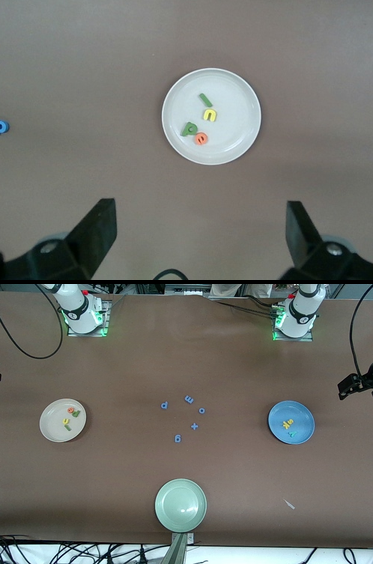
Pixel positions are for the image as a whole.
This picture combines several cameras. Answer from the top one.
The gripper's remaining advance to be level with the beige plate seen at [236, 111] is 43.8 cm.
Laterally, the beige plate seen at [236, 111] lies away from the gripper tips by 4.3 cm to the right.
